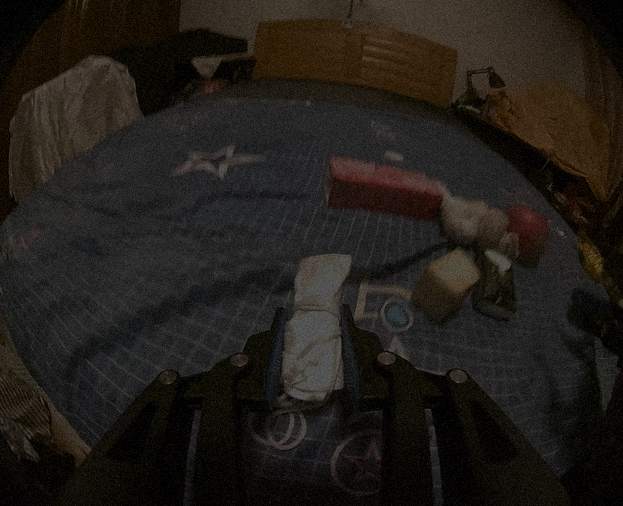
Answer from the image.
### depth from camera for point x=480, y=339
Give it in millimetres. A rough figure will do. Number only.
149

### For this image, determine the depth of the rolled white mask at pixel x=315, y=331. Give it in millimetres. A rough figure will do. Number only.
103

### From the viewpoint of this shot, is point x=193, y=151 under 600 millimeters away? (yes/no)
Yes.

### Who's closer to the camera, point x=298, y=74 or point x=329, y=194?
point x=329, y=194

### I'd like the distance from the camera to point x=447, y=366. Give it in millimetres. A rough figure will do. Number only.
132

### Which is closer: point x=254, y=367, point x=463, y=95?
point x=254, y=367

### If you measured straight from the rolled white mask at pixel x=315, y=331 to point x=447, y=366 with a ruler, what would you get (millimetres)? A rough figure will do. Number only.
103

